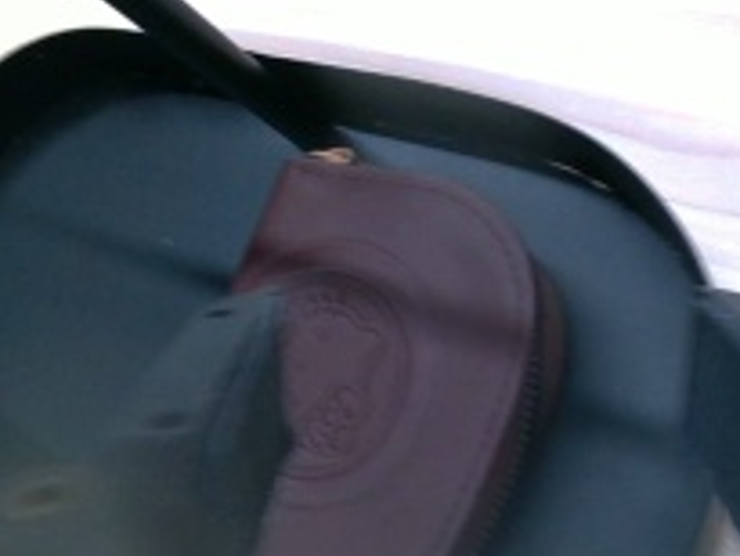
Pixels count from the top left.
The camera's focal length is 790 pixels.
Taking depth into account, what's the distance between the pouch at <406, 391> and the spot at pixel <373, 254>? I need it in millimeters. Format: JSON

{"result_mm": 32}

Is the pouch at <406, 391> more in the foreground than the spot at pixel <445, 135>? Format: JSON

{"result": true}

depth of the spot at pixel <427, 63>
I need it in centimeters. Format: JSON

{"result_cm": 23.7}

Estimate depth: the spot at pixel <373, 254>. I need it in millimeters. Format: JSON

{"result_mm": 179}

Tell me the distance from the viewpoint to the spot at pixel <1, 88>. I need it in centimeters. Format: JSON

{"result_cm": 29.7}

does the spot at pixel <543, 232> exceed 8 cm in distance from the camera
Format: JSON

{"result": true}

